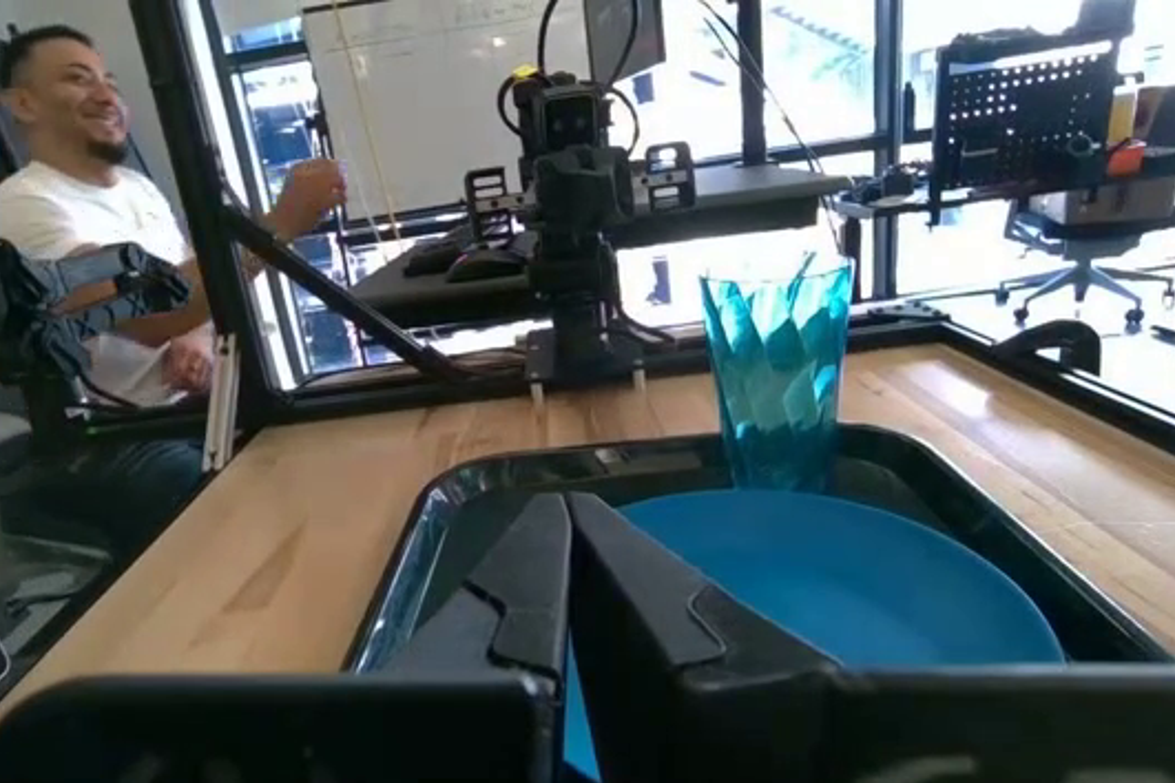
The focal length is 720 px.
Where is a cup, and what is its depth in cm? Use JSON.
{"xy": [777, 310], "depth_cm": 44.0}
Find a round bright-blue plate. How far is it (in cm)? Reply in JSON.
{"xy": [850, 573], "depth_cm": 38.5}
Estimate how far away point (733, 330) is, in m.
0.453
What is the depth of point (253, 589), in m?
0.471
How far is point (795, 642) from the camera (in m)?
0.063
